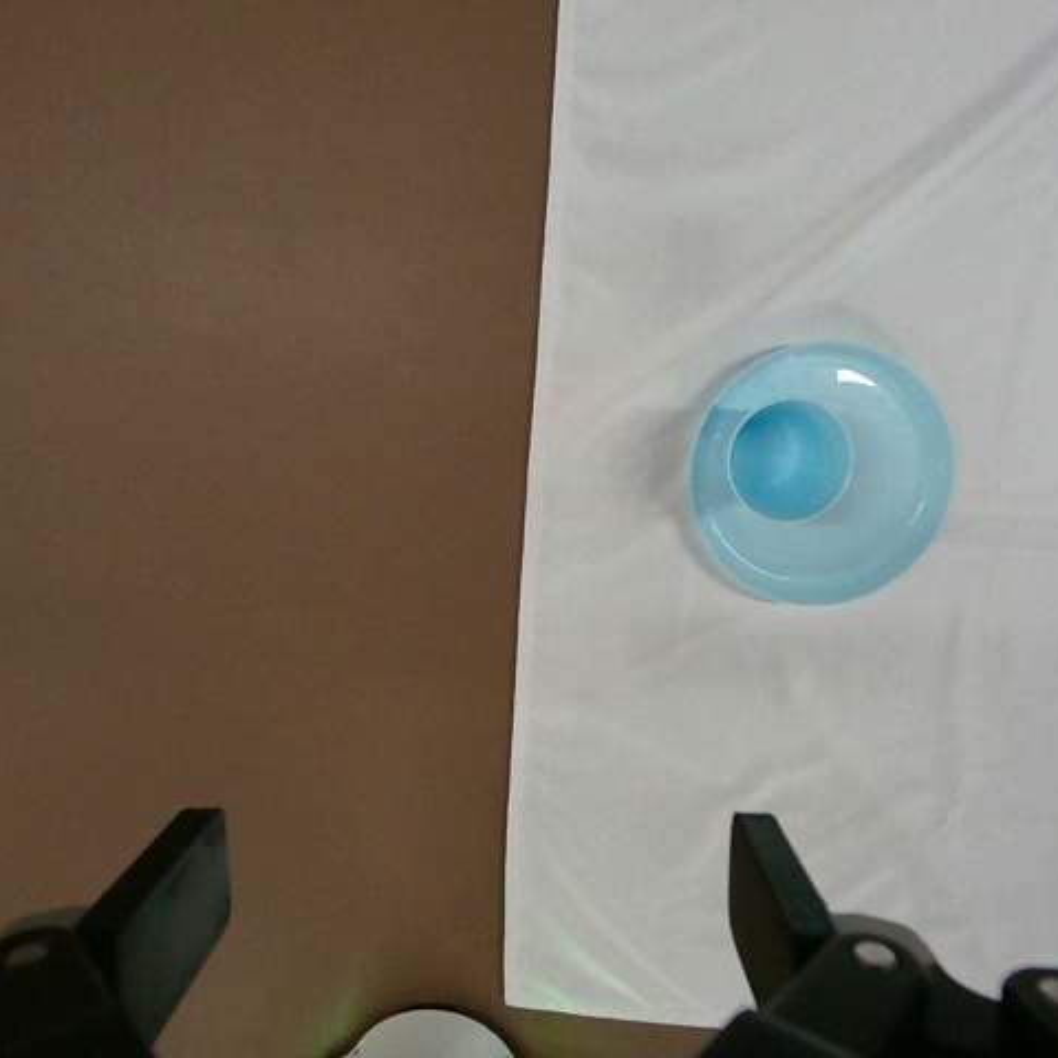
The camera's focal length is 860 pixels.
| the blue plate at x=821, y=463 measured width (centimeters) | 18 |
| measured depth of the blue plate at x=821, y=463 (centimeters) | 60 |
